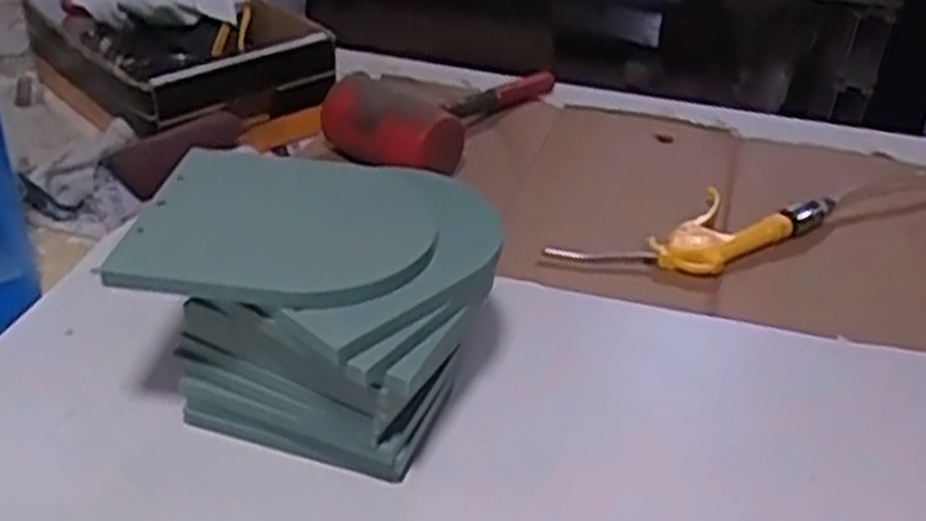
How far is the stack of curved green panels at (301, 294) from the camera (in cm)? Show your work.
Edge pixels: (103, 261), (457, 360)
True size ≈ 23.4 cm
Apparent size = √((457 − 103)² + (360 − 261)²) = 368 px
Focal length ≈ 950 px
Distance from the camera = focal length × true size / apparent size = 950 × 23.4 / 368 = 60.4 cm
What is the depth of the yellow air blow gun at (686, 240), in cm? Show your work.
Edge pixels: (542, 253), (844, 194)
True size ≈ 27.6 cm
Apparent size = √((844 − 542)² + (253 − 194)²) = 308 px
Distance from the camera = focal length × true size / apparent size = 950 × 27.6 / 308 = 85.1 cm
